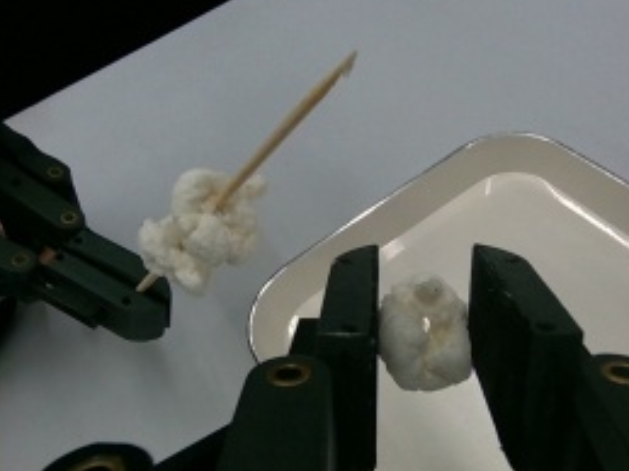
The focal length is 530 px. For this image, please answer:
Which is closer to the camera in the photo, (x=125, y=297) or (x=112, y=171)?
(x=125, y=297)

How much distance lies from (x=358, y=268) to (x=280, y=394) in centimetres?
3.6

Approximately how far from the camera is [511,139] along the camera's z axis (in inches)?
8.76

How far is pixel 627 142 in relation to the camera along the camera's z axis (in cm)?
22.1

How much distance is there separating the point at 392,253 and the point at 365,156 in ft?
0.236

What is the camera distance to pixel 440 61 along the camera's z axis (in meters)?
0.313

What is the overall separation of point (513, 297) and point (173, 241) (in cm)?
8.0

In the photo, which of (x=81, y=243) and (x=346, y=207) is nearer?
(x=81, y=243)

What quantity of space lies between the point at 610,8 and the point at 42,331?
354 mm

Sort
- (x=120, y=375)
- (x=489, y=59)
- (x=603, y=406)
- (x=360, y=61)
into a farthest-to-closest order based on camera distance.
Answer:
(x=360, y=61) → (x=489, y=59) → (x=120, y=375) → (x=603, y=406)

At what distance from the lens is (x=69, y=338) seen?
271 mm

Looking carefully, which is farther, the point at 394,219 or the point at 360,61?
the point at 360,61

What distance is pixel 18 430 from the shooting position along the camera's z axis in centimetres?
24.3

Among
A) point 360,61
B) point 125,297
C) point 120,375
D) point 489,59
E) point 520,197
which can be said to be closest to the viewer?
point 125,297

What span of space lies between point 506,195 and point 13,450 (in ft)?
0.780

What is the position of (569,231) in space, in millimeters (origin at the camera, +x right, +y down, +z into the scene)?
(102, -2, 200)

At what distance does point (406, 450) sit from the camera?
0.556 ft

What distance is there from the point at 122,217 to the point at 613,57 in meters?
0.285

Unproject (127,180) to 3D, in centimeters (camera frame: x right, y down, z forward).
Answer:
(-11.5, -3.4, 34.7)

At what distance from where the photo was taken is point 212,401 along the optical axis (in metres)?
0.215

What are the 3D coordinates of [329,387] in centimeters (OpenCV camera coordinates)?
(0.2, 1.9, 6.5)

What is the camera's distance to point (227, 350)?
22.9 centimetres

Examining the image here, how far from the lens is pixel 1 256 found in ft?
0.596
